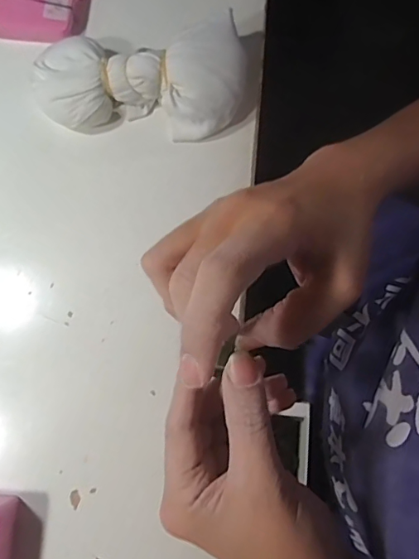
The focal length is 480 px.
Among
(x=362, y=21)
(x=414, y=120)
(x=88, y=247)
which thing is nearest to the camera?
(x=414, y=120)

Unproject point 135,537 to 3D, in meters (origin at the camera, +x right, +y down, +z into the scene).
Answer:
(-0.051, 0.178, 0.335)

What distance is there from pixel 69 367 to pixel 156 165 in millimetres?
171

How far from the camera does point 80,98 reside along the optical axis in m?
0.37

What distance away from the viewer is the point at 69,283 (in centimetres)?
36.7

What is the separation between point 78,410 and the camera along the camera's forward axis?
352 millimetres

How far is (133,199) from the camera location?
1.262 feet

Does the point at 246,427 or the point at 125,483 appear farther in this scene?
the point at 125,483

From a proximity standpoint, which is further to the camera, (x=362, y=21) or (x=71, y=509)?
(x=362, y=21)

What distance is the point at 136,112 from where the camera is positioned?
389 mm

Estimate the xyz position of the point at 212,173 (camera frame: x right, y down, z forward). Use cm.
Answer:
(0.2, -8.6, 38.7)

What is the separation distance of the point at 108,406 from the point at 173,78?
0.25 m

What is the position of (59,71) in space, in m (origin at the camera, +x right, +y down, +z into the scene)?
(-0.116, -0.160, 0.367)

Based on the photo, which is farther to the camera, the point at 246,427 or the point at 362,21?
the point at 362,21

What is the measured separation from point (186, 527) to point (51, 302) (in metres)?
0.20

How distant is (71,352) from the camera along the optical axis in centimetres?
35.8

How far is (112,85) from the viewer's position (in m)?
0.37

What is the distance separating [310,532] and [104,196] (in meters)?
0.28

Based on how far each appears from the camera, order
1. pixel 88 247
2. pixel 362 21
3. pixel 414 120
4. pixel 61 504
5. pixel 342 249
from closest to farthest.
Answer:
pixel 342 249 < pixel 414 120 < pixel 61 504 < pixel 88 247 < pixel 362 21

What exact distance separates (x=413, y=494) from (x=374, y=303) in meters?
0.15

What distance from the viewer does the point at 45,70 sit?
369mm

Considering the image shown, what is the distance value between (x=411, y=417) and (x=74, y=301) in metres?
0.24

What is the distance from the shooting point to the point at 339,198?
0.766 ft
